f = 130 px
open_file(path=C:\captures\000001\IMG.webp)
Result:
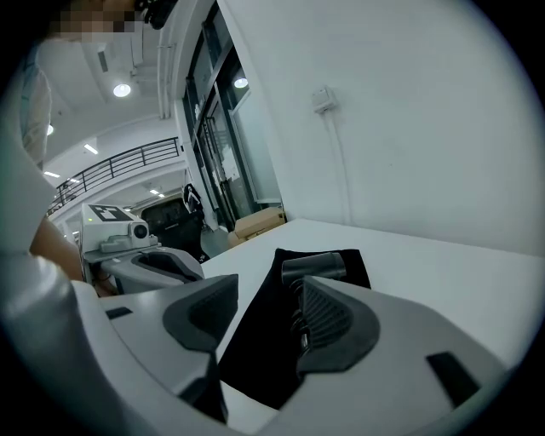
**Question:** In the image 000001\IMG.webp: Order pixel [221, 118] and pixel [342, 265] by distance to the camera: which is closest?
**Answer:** pixel [342, 265]

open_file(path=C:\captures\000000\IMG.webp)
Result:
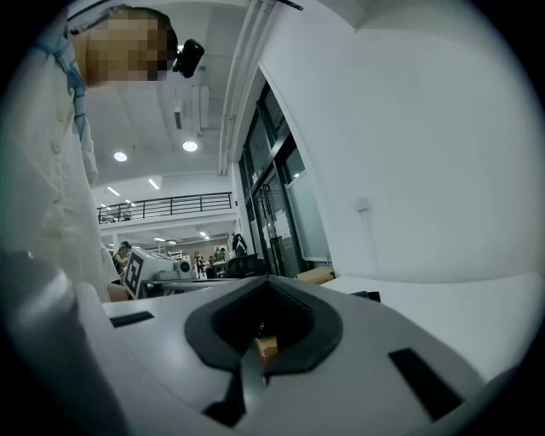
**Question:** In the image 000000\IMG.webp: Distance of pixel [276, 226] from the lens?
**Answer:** 281.0 cm

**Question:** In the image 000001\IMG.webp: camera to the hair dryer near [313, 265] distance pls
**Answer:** 22.9 cm

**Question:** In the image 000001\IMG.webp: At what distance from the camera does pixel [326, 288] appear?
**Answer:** 6.8 cm

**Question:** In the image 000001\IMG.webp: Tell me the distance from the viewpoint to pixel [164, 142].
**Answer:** 359.9 cm

